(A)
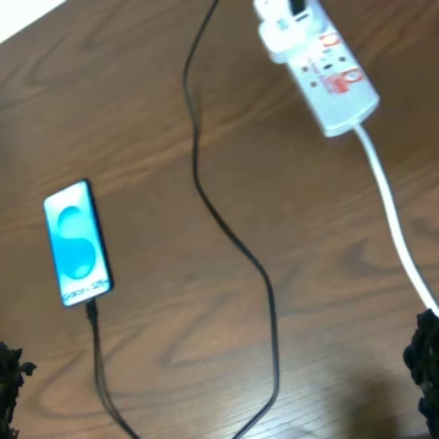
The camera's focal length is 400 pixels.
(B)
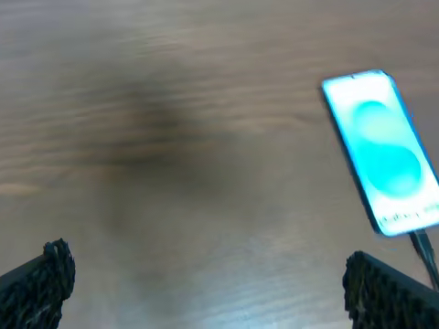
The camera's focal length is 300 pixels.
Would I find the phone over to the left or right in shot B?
right
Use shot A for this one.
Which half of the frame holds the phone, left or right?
left
